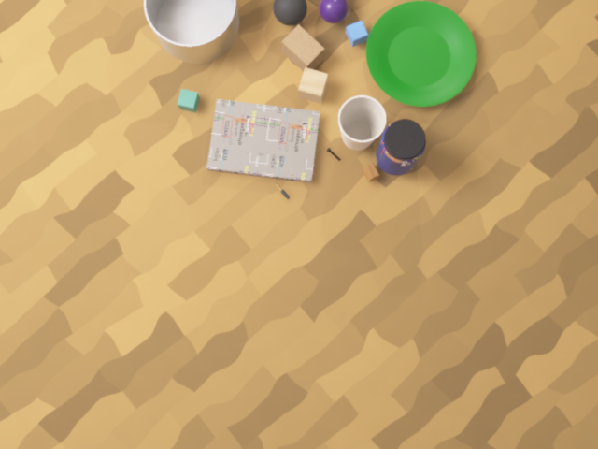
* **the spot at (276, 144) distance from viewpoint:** 4.4 ft.
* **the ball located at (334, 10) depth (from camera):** 4.4 ft.
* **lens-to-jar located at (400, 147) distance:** 4.0 ft.
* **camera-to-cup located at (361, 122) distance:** 4.5 ft.
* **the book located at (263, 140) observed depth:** 4.4 ft.
